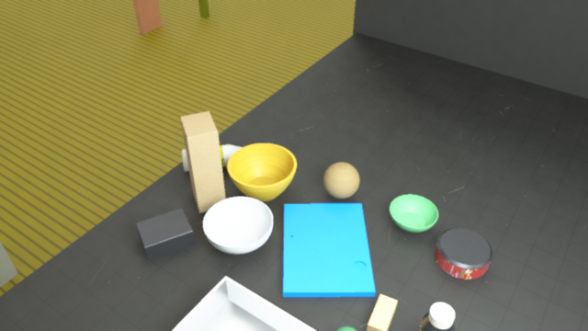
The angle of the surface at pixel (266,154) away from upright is 22 degrees.
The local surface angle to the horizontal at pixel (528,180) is 0 degrees.
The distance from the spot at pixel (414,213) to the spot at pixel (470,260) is 14.6 cm.
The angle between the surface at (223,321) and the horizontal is 0 degrees.
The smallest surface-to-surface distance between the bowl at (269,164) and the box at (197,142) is 1.4 cm.
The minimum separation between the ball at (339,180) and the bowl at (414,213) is 6.8 cm.
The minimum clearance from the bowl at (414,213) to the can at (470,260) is 2.2 cm.
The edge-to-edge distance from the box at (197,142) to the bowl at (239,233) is 2.6 cm.
